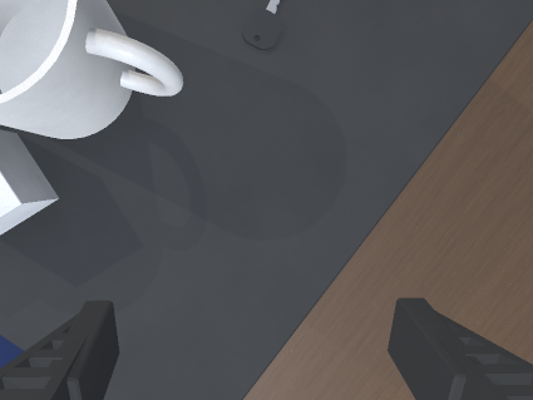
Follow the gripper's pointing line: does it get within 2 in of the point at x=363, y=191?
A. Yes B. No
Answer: B
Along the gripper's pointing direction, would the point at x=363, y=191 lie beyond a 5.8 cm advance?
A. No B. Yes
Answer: B
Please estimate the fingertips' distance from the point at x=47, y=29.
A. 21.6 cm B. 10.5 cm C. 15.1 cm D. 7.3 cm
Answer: A
